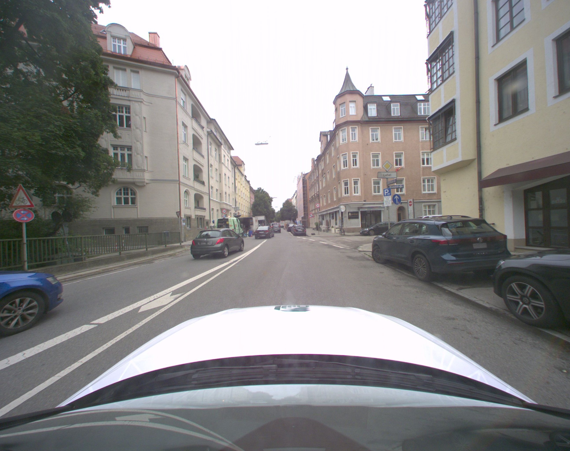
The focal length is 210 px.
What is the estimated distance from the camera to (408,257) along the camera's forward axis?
20.6ft

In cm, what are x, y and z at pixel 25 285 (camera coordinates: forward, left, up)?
(333, 412, -94)

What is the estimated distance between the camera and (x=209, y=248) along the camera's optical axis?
10013mm

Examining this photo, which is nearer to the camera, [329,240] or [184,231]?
[329,240]

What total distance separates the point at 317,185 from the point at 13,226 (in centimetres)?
4238

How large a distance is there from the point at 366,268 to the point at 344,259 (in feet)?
6.15

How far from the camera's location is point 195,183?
1086 inches

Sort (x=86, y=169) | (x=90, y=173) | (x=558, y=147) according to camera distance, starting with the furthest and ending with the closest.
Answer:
(x=90, y=173) > (x=86, y=169) > (x=558, y=147)

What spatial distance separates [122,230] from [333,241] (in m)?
20.6

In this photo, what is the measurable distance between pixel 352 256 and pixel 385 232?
2802 mm

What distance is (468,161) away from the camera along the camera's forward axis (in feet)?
32.5

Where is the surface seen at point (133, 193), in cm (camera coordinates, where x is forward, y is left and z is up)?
(2627, 1917, 376)

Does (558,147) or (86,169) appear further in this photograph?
(86,169)

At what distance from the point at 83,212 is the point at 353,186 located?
25.6 metres

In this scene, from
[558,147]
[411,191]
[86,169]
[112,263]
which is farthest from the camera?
[411,191]

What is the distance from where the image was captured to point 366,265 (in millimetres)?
7709

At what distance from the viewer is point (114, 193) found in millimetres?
21175

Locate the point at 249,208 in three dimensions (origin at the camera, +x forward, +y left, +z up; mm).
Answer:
(75616, 14033, 5346)

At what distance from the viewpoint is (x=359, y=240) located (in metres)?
18.0

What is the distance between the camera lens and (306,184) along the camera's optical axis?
65.8m

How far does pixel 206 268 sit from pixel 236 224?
1647cm

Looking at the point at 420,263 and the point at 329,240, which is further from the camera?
the point at 329,240

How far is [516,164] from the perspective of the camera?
26.3 feet
